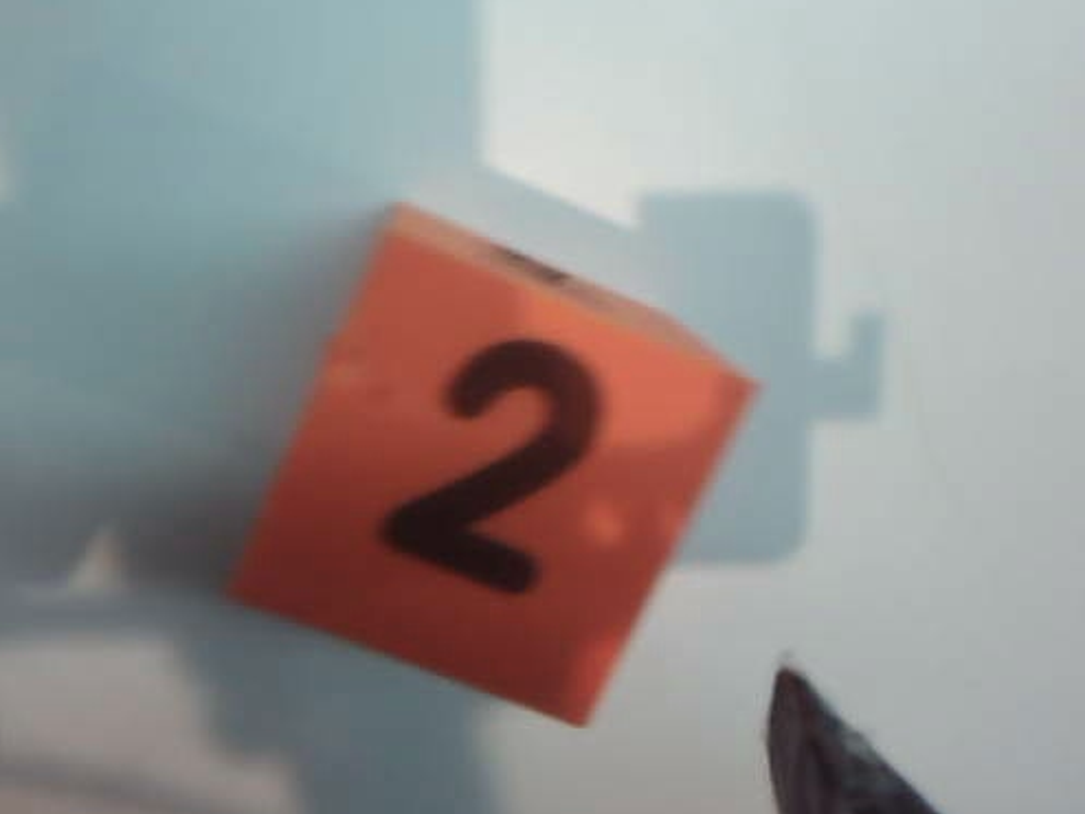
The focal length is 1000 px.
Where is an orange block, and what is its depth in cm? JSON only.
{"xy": [510, 439], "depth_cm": 12.3}
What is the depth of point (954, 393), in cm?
17.9
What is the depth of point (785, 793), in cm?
8.4
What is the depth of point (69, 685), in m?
0.18
